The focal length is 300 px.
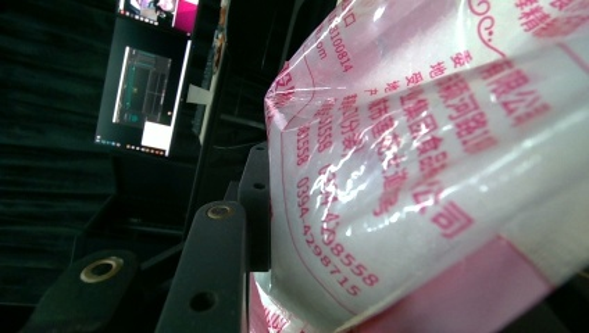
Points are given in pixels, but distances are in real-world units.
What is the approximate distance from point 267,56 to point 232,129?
0.78 m

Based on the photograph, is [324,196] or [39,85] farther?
[39,85]

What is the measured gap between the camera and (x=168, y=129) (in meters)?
1.68

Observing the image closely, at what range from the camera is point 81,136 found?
5.937ft

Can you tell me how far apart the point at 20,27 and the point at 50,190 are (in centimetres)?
92.8

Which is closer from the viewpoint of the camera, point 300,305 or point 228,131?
point 300,305

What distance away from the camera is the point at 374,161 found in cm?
6.8

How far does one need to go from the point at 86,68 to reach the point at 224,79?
45.83 inches

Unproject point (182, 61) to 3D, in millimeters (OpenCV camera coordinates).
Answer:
(-605, -570, 1628)

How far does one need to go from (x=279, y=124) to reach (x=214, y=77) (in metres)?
1.23

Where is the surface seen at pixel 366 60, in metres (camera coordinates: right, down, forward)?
(0.022, -0.032, 0.092)

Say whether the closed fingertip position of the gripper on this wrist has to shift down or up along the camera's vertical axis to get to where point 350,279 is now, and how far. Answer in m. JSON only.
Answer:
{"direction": "down", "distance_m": 0.023}

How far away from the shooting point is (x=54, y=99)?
1738 mm

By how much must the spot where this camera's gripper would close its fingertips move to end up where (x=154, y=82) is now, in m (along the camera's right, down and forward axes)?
(-0.760, -0.455, 1.502)

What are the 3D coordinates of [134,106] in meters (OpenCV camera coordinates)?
(-0.862, -0.326, 1.613)

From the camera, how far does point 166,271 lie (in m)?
0.07

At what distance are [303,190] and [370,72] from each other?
4.2 cm

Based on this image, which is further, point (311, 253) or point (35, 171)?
point (35, 171)

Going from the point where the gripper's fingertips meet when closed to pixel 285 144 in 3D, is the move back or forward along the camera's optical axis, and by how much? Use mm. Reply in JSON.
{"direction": "back", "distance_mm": 24}

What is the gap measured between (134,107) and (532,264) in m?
1.83

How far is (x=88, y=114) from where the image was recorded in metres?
1.79

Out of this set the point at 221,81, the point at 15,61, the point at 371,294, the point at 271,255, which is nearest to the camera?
the point at 371,294

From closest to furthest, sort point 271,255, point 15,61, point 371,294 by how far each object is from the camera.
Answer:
point 371,294 < point 271,255 < point 15,61

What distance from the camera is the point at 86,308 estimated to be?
52mm

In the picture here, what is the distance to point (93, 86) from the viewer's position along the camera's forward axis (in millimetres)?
1770

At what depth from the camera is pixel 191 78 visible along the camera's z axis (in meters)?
1.65

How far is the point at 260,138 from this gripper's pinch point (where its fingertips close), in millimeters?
1818
